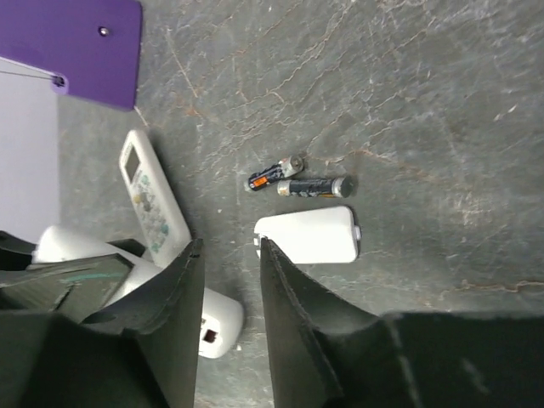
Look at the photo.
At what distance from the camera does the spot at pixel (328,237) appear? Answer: 18.7 centimeters
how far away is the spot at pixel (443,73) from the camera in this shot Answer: 15.1 centimeters
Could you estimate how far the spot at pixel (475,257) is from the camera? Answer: 14.5 centimeters
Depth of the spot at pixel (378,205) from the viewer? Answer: 17.3 centimeters
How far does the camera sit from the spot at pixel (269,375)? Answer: 23.1 centimeters
